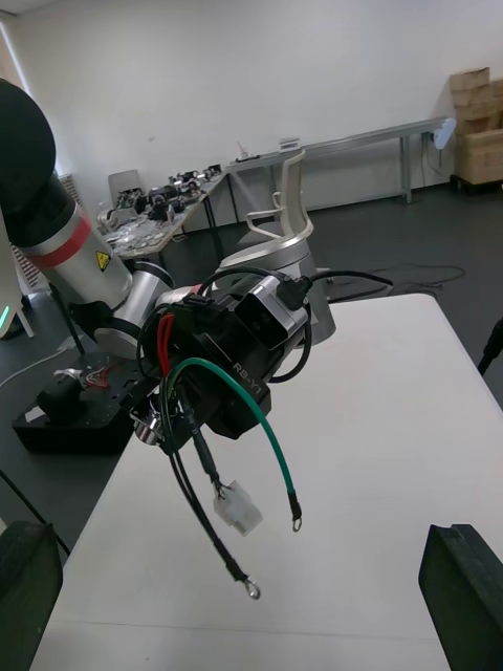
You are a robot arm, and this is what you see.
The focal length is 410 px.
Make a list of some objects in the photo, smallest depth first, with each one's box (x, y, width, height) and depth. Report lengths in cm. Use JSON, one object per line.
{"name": "white office chair", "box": [220, 151, 115, 193], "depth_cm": 43.0}
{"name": "black robot base", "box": [13, 352, 128, 103], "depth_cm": 190.1}
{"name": "cardboard box", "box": [450, 67, 39, 25], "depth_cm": 390.3}
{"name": "cardboard box", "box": [452, 85, 42, 23], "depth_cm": 392.1}
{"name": "cardboard box", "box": [455, 130, 48, 55], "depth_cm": 398.5}
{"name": "cardboard box", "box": [456, 99, 47, 23], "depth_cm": 400.3}
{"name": "cardboard box", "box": [455, 117, 34, 19], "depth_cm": 410.5}
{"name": "long gray table", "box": [225, 116, 221, 87], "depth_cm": 427.1}

